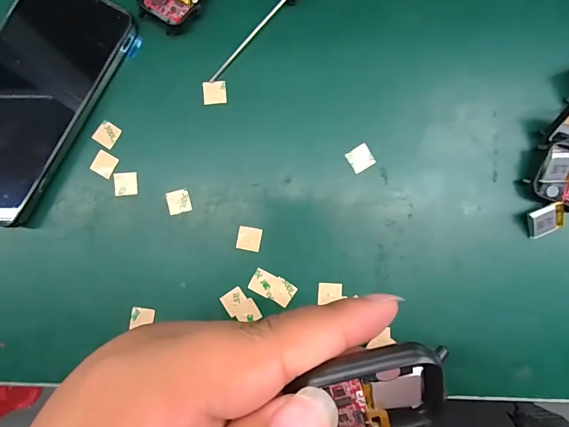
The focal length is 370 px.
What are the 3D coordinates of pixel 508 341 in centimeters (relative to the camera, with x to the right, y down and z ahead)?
(14.4, 8.3, 25.2)

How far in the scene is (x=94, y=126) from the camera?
9.65 inches

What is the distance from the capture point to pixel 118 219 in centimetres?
24.5

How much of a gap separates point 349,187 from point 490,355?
14.1 cm

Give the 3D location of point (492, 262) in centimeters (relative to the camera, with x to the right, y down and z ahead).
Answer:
(13.5, 3.2, 25.3)

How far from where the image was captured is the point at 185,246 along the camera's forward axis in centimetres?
24.6

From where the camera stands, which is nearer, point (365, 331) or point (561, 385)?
point (365, 331)

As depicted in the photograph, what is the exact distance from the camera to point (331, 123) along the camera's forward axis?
0.25 m

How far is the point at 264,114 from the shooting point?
0.25 metres

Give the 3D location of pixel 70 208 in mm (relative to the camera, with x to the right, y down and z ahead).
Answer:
(-147, -3, 245)

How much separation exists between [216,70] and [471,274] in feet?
0.71

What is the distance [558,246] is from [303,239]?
16.6 centimetres

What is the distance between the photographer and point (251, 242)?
24.7cm

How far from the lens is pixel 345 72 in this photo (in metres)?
0.25

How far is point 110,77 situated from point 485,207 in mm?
264

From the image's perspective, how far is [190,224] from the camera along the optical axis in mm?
247

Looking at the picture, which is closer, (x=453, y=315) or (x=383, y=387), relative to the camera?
(x=383, y=387)

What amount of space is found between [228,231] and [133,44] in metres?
0.14

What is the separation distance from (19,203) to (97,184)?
49 millimetres

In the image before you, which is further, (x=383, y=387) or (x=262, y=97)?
(x=262, y=97)

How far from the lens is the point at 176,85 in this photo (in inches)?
9.82
